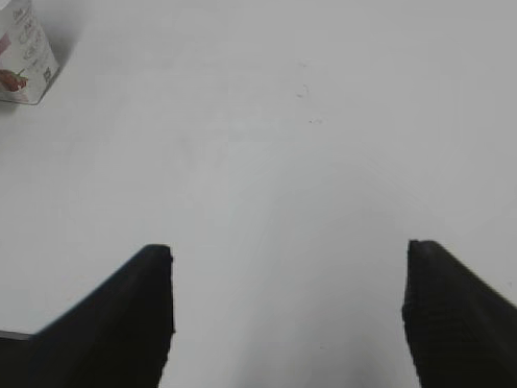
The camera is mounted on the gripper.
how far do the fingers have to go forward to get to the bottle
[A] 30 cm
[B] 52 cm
[A] 30 cm

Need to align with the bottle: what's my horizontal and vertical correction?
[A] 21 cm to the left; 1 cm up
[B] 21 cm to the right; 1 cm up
[A] 21 cm to the left; 1 cm up

